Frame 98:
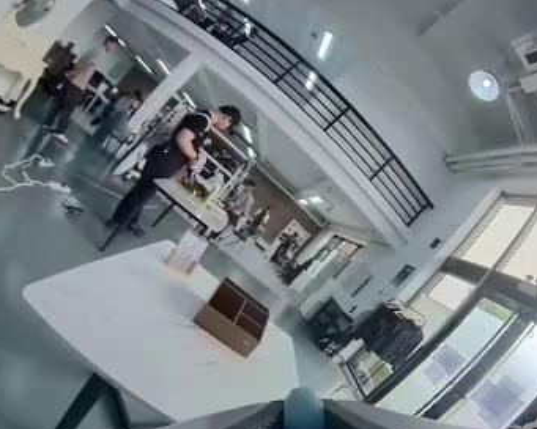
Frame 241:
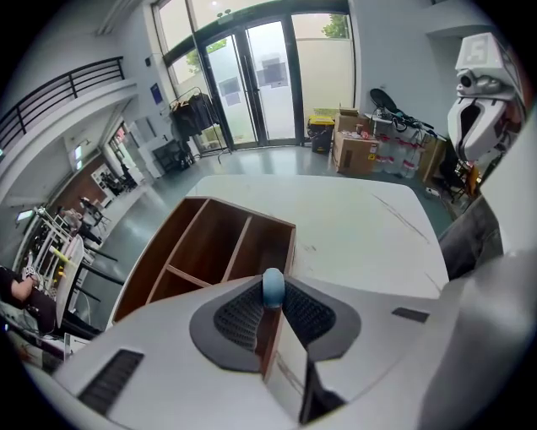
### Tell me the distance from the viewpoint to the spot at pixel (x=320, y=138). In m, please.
Depth: 1.9 metres.

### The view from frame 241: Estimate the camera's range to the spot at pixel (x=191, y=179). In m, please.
Somewhere near 2.3 metres.

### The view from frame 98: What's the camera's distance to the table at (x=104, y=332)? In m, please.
It's about 0.4 metres away.

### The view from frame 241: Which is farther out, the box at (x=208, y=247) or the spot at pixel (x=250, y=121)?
The spot at pixel (x=250, y=121) lies farther out.

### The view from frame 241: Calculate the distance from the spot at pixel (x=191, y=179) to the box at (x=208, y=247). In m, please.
Roughly 2.7 metres in a straight line.

